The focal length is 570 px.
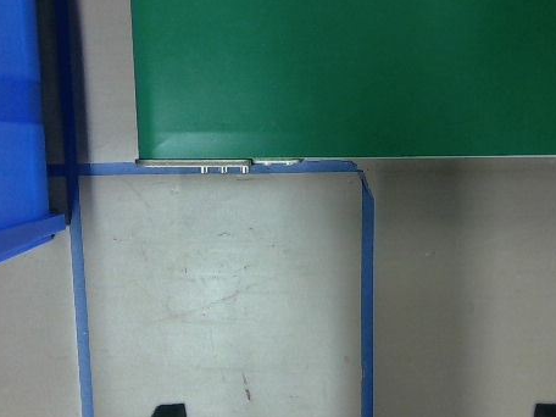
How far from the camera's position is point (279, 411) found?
0.488 metres

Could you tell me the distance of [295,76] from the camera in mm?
385

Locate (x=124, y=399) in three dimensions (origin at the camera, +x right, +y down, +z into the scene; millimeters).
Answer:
(-131, 164, 497)

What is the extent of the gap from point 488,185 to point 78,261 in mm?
344

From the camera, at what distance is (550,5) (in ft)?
1.199

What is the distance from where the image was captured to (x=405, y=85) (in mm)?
379

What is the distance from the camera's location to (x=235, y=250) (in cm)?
47.3

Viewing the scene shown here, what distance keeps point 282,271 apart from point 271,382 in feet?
0.321

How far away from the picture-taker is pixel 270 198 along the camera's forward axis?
0.465 meters

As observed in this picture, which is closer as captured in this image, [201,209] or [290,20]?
[290,20]

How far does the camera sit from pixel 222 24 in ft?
1.260

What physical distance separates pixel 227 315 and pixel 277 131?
0.175 m

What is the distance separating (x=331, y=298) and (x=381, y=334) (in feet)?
0.174

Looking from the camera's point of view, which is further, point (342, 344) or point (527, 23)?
point (342, 344)

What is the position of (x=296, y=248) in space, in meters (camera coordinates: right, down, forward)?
(0.016, 0.033, 0.468)

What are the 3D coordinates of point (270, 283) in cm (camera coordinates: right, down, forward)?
(-0.6, 6.3, 47.4)

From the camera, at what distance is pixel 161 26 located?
1.270 ft

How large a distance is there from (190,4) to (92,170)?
16.6cm

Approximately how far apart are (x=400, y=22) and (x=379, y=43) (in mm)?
19

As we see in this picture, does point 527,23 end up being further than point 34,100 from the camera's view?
No

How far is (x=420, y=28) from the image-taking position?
0.374 m
